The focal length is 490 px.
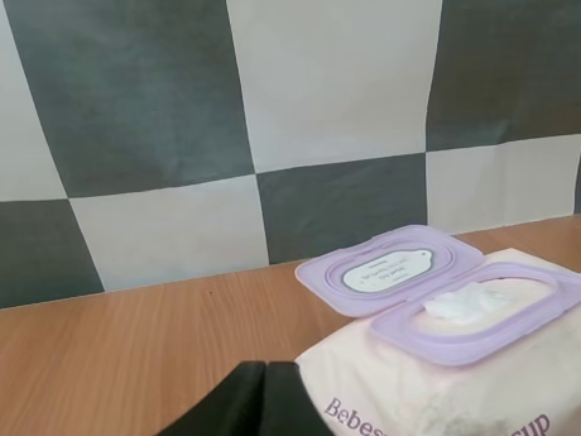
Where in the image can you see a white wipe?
[461,305]

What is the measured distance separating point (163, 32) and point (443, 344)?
0.305m

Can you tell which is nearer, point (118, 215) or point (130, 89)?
point (130, 89)

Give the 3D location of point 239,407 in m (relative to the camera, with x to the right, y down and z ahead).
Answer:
(-0.010, 0.036, 0.091)

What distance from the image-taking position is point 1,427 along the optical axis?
31.5cm

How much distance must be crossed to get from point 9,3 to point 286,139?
8.63 inches

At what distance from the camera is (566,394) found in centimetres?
20.4

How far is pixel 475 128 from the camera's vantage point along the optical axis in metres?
0.434

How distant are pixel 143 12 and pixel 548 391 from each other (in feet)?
1.186

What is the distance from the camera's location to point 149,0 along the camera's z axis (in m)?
0.374

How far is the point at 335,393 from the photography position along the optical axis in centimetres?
23.1

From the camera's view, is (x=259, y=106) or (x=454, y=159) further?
(x=454, y=159)

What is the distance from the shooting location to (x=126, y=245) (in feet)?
1.454

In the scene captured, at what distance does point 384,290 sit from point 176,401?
155 mm

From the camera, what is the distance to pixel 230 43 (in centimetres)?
38.7

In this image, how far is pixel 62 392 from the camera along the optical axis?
13.29 inches

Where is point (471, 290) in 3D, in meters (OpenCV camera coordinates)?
(0.097, 0.039, 0.256)
